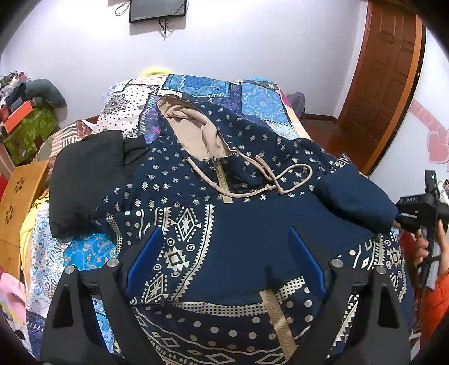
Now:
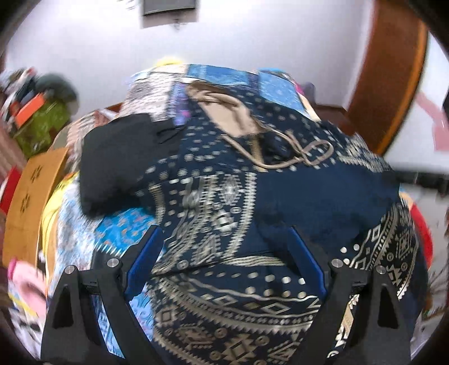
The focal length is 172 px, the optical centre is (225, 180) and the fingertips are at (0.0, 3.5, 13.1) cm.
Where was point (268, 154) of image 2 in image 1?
[234, 180]
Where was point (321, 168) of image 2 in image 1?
[296, 196]
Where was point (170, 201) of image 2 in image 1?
[127, 232]
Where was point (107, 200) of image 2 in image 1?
[70, 226]
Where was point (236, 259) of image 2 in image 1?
[184, 303]
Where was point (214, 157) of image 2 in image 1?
[172, 186]
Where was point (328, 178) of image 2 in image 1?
[302, 210]
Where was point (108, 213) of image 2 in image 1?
[76, 236]
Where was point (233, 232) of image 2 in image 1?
[184, 273]
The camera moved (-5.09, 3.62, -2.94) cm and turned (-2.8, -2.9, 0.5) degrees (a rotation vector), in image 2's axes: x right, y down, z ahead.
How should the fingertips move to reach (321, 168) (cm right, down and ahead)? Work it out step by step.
In image 1: (296, 196)
Lens distortion: too large to triangulate
Depth by eye ≈ 29.0 cm
Right of the camera ≈ 18.3 cm
Down from the camera ≈ -2.3 cm
Offset = (right, down, depth) - fingertips = (18.3, -2.3, 29.0) - (0.0, 3.5, 13.1) = (18.3, -5.8, 15.9) cm
Would the fingertips close on that exact spot? no
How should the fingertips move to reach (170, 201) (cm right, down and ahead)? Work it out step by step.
In image 1: (127, 232)
Lens distortion: too large to triangulate
Depth by eye ≈ 26.6 cm
Right of the camera ≈ -8.8 cm
Down from the camera ≈ 3.3 cm
Offset = (right, down, depth) - fingertips = (-8.8, 3.3, 26.6) - (0.0, 3.5, 13.1) = (-8.8, -0.2, 13.5) cm
Would the fingertips close on that exact spot? no
